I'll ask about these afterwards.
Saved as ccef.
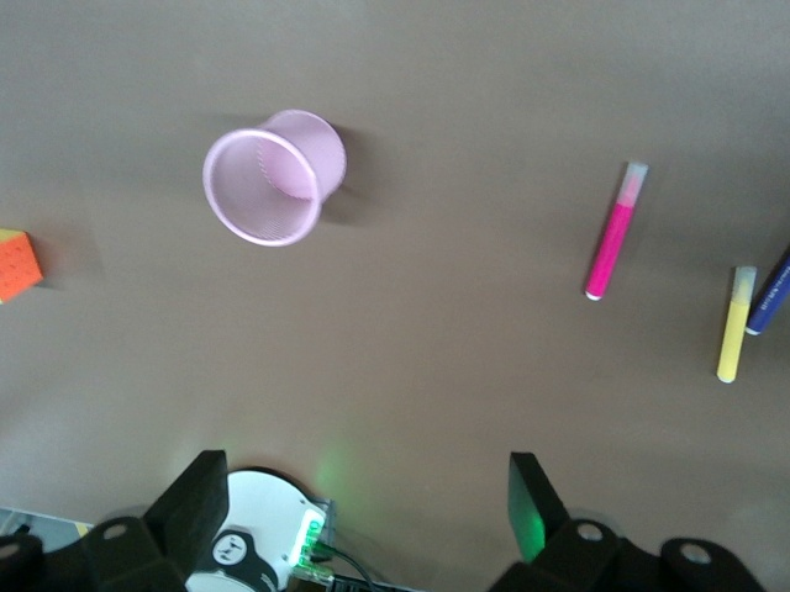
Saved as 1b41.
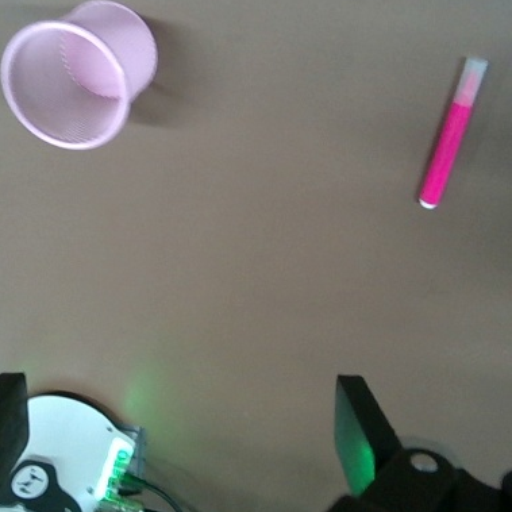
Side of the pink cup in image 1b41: left.
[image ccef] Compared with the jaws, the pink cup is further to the left in the image.
